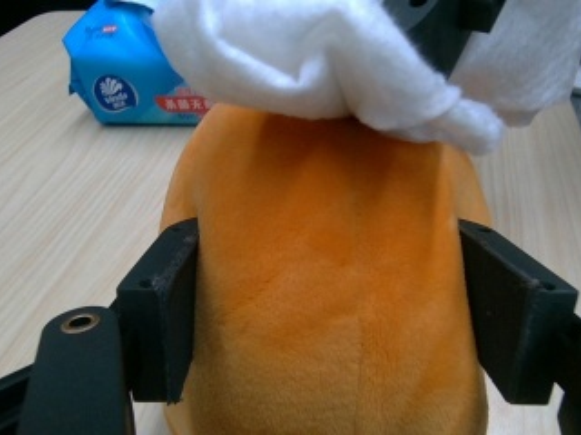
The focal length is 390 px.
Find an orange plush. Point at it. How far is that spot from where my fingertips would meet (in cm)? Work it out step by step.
Where the fingertips would meet: at (326, 240), depth ≈ 11.2 cm
Orange plush: at (329, 203), depth ≈ 8.1 cm
Ahead = object depth - fingertip depth = 8.1 - 11.2 = -3.1 cm
Right of the fingertips ≈ -0.2 cm
Down from the fingertips ≈ -0.9 cm
Total distance = √(ahead² + right² + down²) = √((-3.1)² + (-0.2)² + (-0.9)²) = 3.2 cm
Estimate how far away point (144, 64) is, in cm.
26.1
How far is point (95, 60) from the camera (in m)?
0.267
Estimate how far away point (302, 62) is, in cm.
6.5
